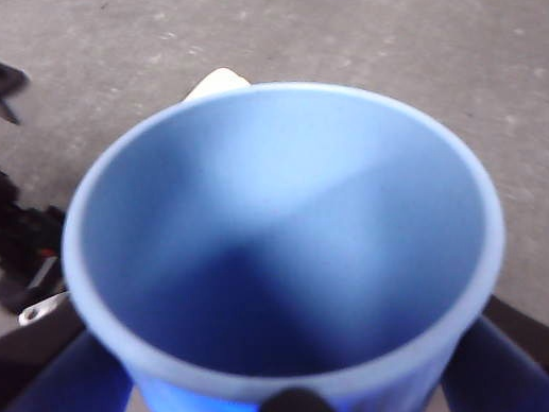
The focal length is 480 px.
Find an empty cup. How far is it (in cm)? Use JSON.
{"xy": [280, 239], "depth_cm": 13.1}
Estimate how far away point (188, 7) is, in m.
0.597
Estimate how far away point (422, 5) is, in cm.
59.2
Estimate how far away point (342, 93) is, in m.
0.105
